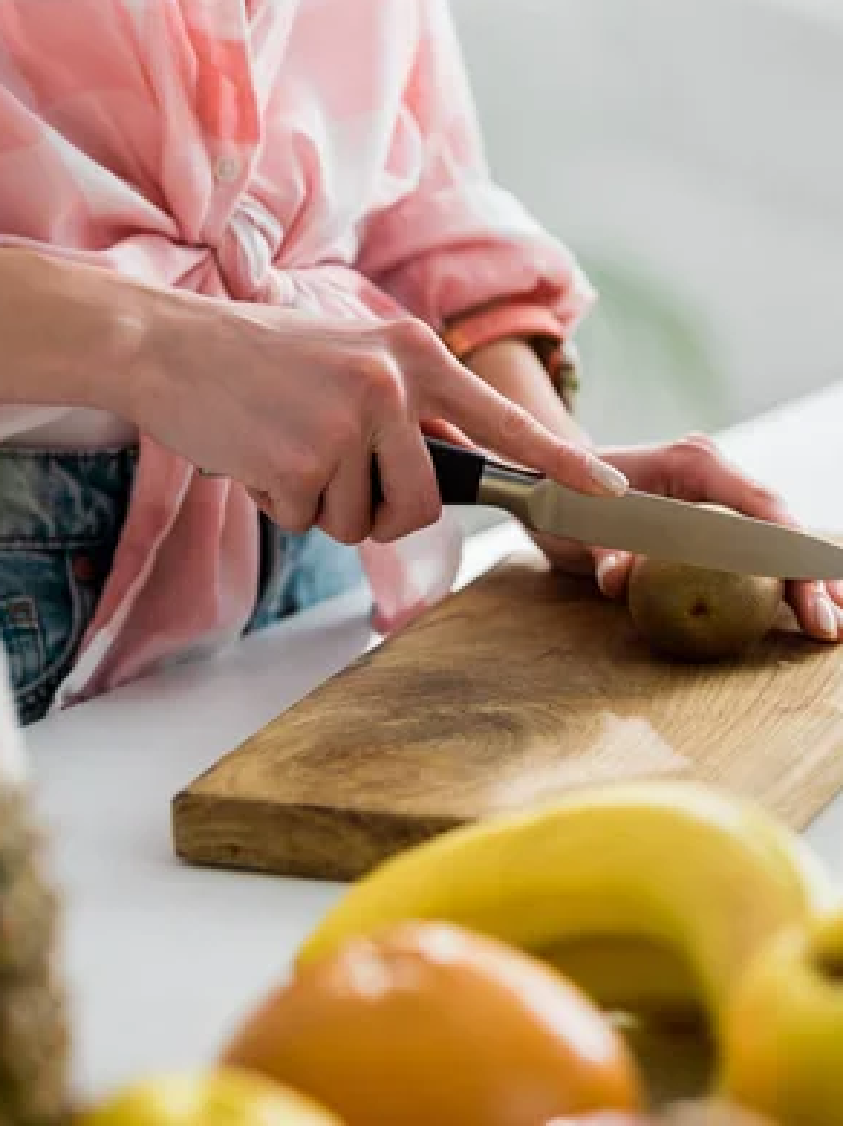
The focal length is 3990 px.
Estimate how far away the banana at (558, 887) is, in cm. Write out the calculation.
Edges: (298, 960), (822, 884)
Physical size ≈ 15.0 cm
Apparent size = sqrt((822 - 298)^2 + (960 - 884)^2) = 529 px
Depth = focal length * physical size / apparent size = 3990 * 15.0 / 529 = 113.1 cm
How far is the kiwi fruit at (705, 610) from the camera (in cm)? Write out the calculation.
Edges: (627, 597), (778, 622)
Physical size ≈ 5.8 cm
Apparent size = sqrt((778 - 627)^2 + (622 - 597)^2) = 153 px
Depth = focal length * physical size / apparent size = 3990 * 5.8 / 153 = 151.3 cm
